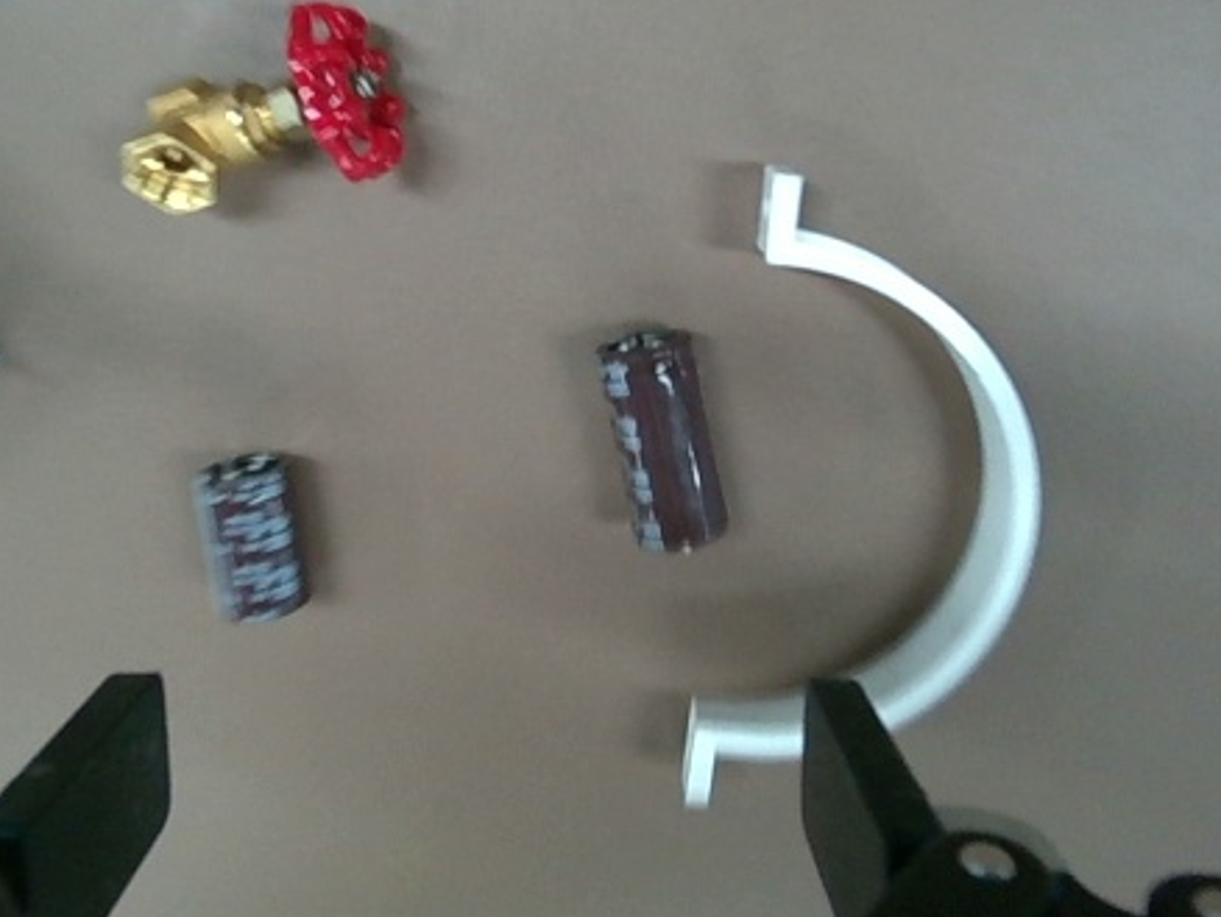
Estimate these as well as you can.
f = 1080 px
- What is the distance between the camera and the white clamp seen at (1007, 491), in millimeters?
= 320
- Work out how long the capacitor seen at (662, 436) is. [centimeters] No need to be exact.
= 7
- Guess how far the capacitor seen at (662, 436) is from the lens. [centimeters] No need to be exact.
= 32
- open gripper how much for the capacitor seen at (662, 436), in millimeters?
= 27
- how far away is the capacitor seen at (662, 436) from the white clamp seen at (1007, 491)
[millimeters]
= 104
